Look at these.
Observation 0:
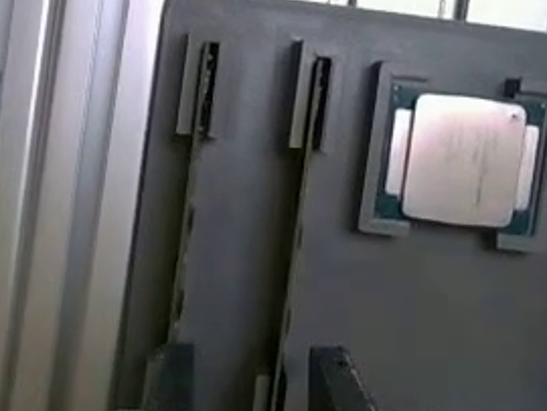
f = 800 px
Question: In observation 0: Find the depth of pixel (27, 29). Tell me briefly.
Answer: Pixel (27, 29) has a depth from the camera of 268 millimeters.

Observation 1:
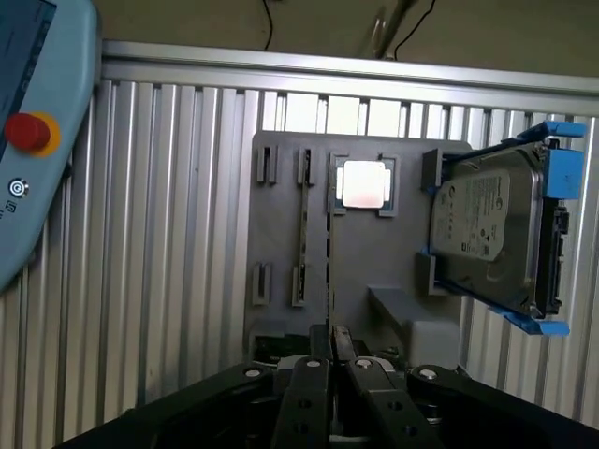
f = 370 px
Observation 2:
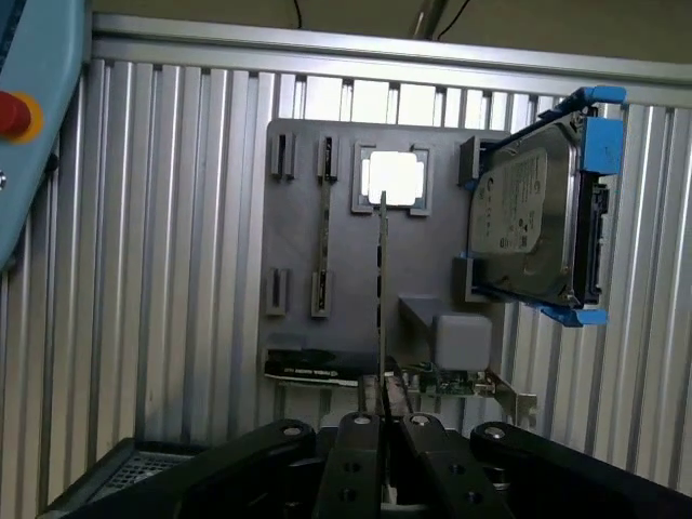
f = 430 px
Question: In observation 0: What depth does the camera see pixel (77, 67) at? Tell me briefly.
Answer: Along the camera's viewing axis, pixel (77, 67) is 272 millimeters out.

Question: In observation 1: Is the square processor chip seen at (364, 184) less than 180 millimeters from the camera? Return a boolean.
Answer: False

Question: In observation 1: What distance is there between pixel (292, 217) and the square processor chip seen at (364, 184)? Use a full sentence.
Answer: As the crow flies, pixel (292, 217) to the square processor chip seen at (364, 184) is 73 millimeters.

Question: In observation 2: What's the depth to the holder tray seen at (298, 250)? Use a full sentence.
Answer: Looking through the camera, the holder tray seen at (298, 250) is about 355 millimeters away.

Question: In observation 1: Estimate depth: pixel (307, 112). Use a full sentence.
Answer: Judging by eye, pixel (307, 112) is 352 millimeters from the camera.

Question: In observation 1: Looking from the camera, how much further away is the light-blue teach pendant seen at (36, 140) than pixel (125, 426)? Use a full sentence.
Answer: The range offset of the light-blue teach pendant seen at (36, 140) beyond pixel (125, 426) is 219 millimeters.

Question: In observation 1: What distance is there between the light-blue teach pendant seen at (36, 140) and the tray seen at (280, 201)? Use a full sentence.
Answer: The direct distance between the light-blue teach pendant seen at (36, 140) and the tray seen at (280, 201) works out to 207 millimeters.

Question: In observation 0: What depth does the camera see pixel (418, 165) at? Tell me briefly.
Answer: Looking through the camera, pixel (418, 165) is about 269 millimeters away.

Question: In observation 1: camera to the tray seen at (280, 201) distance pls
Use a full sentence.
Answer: The camera is separated from the tray seen at (280, 201) by 349 millimeters.

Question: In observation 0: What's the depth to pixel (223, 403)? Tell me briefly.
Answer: In camera coordinates, pixel (223, 403) has a depth of 285 millimeters.

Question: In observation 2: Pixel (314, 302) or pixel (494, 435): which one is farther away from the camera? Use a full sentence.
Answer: Between pixel (314, 302) and pixel (494, 435), the one lying at greater depth is pixel (314, 302).

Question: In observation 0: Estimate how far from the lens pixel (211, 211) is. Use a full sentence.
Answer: The estimated depth of pixel (211, 211) from the camera is 277 millimeters.

